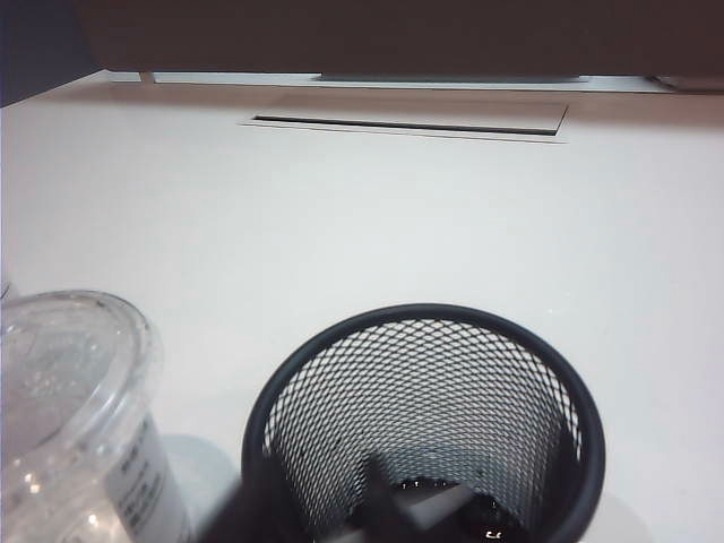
Guess how far the point at (171, 252) is from the lens. No need to be exact.
About 0.41 meters

Between the point at (29, 223) and the point at (563, 320), what's closest to the camera?
The point at (563, 320)

Could you figure out which of the point at (189, 196) and the point at (401, 347) is farther away?
The point at (189, 196)

Is the point at (50, 482) at a shallower depth than the point at (325, 337)? Return a boolean.
True

Calculate the distance from the point at (401, 347) to the point at (29, 223). No need to be exact.
About 0.46 meters

